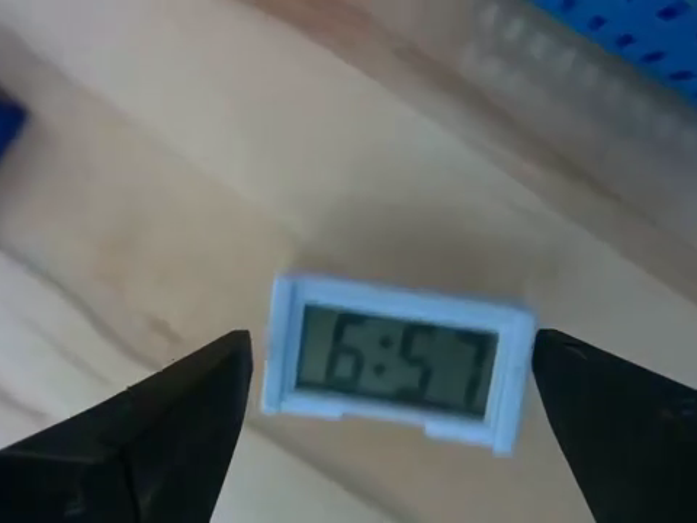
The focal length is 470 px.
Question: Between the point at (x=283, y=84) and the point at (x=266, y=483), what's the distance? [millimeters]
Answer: Around 110 mm, point to point.

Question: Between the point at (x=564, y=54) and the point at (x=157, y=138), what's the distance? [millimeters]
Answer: Around 105 mm, point to point.

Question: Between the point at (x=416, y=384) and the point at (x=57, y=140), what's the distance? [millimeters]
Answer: Around 116 mm, point to point.

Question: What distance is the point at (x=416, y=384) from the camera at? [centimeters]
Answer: The camera is 11.2 cm from the point at (x=416, y=384).

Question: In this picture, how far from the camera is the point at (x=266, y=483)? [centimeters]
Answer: Roughly 13.5 cm.

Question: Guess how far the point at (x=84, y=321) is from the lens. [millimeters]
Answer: Around 135 mm.

